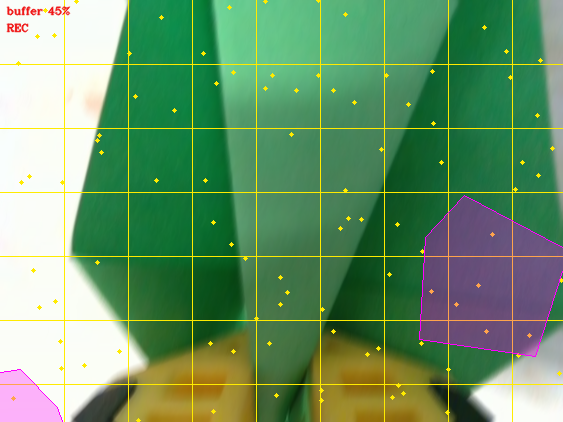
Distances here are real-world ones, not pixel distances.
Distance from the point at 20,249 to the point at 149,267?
Roughly 105 millimetres.

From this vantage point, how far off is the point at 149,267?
The depth is 68 millimetres.

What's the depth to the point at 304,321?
The camera is 61 millimetres from the point at 304,321.

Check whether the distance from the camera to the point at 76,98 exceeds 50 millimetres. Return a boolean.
true

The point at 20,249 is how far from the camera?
It's 137 millimetres away.

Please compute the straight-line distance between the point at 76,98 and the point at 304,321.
Around 102 millimetres, point to point.

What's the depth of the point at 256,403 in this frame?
I'd say 74 millimetres.

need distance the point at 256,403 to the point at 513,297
The distance is about 55 millimetres.

